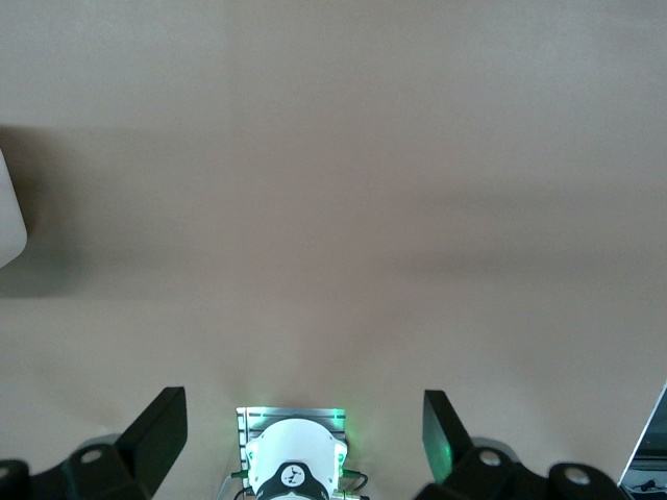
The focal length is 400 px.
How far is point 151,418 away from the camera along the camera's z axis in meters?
0.125

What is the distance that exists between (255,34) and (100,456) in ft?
1.663

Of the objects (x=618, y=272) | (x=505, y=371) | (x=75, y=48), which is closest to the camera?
(x=75, y=48)

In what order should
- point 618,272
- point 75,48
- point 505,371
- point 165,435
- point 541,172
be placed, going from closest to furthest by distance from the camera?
point 165,435
point 75,48
point 541,172
point 618,272
point 505,371

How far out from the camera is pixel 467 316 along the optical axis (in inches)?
25.93

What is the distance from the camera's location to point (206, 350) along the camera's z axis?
67.4 centimetres

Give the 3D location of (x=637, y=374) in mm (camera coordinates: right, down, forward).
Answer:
(537, 219, 712)

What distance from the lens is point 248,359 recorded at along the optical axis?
2.241ft

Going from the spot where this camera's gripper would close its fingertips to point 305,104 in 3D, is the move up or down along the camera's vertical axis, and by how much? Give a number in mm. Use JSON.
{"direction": "up", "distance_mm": 253}

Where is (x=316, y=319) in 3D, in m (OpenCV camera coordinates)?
(-0.032, 0.110, 0.655)

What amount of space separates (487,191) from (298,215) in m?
0.274

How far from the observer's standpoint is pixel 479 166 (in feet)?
1.851

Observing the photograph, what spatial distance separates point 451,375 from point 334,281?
0.278 meters

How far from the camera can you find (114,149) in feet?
1.787

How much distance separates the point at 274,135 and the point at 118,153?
21.6cm

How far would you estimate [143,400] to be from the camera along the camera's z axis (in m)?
0.714

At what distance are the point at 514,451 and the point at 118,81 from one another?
0.913 meters

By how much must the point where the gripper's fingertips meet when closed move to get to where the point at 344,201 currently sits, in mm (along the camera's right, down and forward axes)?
(23, -132, 416)

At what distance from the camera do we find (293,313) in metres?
0.650

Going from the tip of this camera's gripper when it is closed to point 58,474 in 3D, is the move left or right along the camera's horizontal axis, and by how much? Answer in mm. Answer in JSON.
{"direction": "left", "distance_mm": 58}

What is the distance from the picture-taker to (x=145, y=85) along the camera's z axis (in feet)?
1.688

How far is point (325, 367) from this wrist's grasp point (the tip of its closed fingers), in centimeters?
54.6

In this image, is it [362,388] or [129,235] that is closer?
[129,235]

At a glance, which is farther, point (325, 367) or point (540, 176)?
point (325, 367)

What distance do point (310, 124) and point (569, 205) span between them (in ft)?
1.295

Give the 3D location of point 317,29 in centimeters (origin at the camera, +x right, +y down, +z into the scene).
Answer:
(-2.3, -27.4, 49.4)

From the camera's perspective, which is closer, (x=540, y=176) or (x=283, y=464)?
(x=540, y=176)
